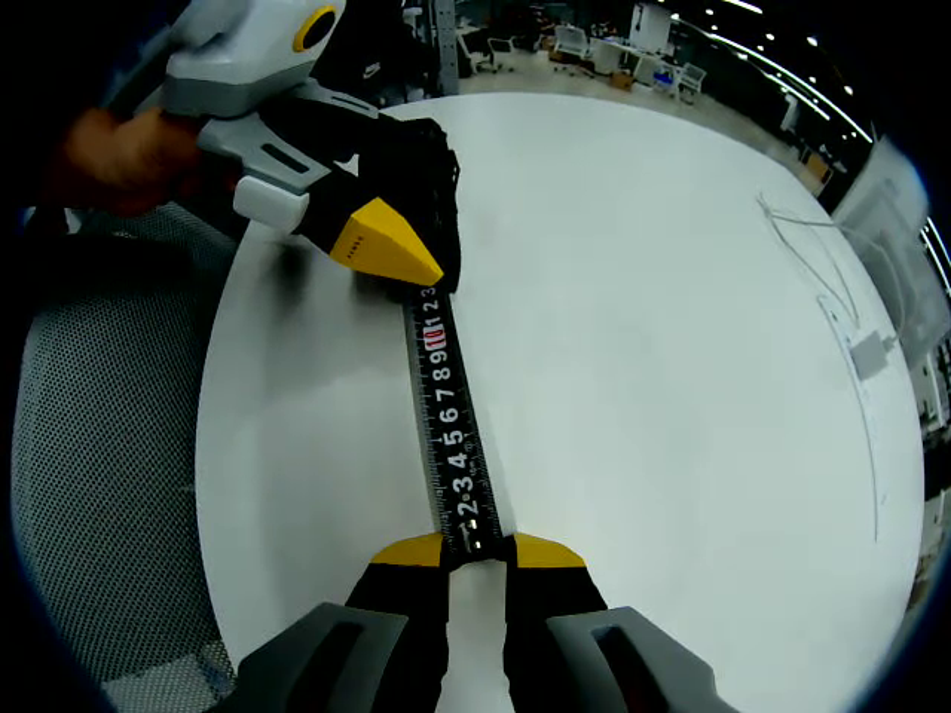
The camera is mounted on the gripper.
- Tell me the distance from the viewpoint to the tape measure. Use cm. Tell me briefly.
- The camera is 11.7 cm from the tape measure.
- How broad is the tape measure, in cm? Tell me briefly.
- 2.2 cm
